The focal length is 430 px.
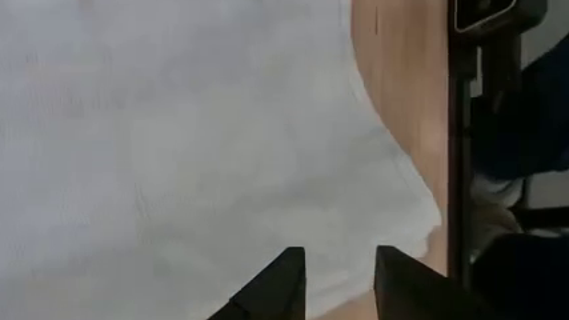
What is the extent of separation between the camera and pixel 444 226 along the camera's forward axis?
0.259 metres

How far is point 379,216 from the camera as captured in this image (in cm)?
23.9

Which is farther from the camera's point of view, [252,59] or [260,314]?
[252,59]

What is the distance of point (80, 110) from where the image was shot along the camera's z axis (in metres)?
0.191

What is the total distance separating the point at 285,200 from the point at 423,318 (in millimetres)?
153

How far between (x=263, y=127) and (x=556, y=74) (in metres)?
0.480

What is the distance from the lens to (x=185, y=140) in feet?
0.679

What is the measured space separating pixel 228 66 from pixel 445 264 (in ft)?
0.557

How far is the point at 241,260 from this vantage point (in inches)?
8.10

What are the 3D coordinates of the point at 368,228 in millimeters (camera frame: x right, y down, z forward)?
(46, 38, 235)

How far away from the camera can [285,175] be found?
0.224m

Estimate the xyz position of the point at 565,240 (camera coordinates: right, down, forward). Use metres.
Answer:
(0.381, 0.109, 0.570)

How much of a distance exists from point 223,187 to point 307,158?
0.049 meters

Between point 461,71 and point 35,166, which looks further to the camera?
point 461,71

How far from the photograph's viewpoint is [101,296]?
0.179 metres

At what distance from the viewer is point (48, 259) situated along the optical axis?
0.174 metres

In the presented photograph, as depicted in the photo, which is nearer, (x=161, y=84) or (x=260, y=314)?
(x=260, y=314)
